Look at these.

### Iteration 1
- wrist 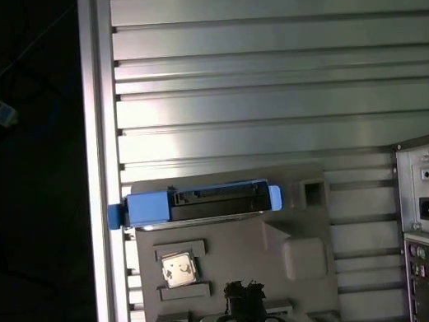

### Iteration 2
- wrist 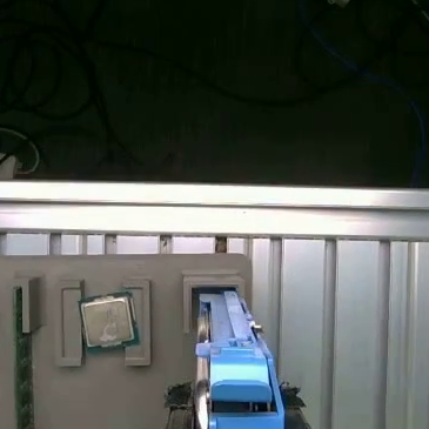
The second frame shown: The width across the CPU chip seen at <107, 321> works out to 4 centimetres.
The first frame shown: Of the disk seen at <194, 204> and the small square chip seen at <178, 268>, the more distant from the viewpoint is the small square chip.
